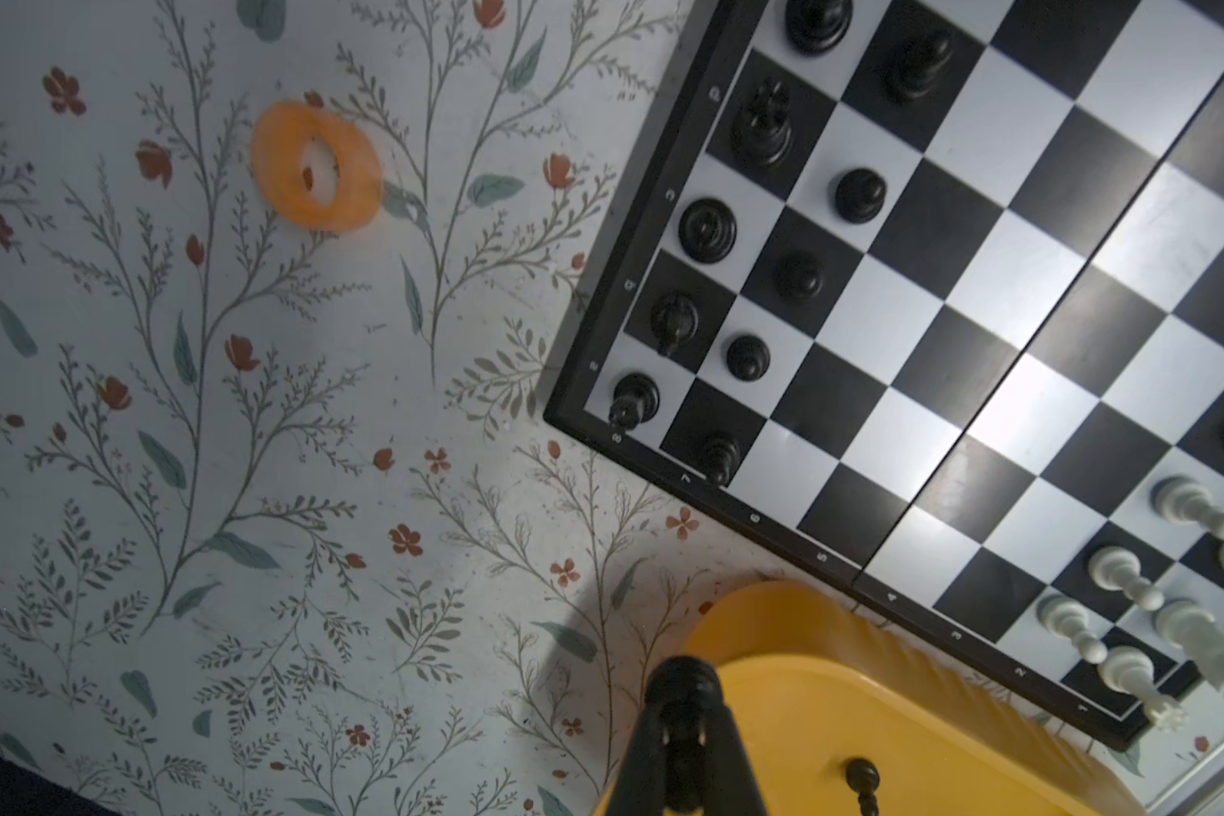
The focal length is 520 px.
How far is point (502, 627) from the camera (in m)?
0.261
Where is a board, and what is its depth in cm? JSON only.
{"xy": [1149, 162], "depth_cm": 16.0}
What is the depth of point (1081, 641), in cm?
19.0
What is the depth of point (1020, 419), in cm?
18.7
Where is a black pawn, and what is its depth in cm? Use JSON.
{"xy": [862, 184], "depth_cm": 16.6}
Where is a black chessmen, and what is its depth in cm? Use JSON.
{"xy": [826, 18], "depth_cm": 15.2}
